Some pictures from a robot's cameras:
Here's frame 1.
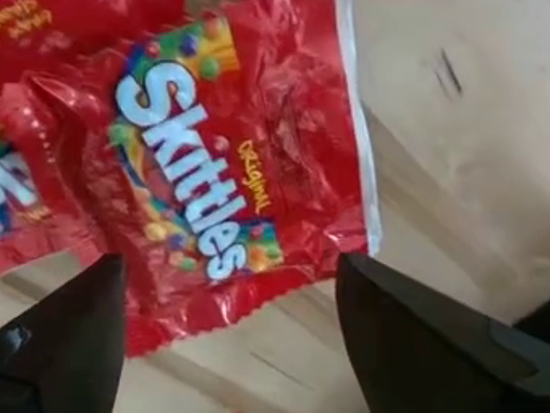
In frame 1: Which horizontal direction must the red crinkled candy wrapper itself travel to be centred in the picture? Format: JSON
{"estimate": "right"}
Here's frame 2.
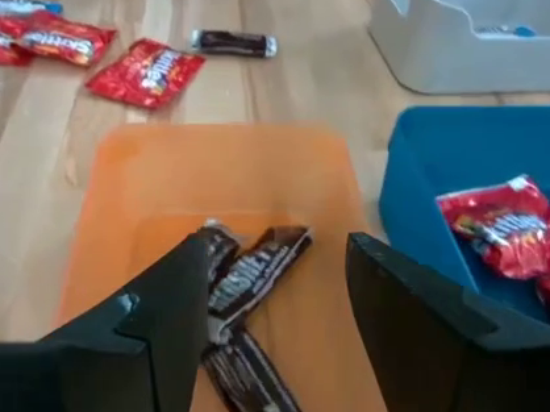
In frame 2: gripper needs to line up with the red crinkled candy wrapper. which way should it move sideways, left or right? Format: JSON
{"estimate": "right"}
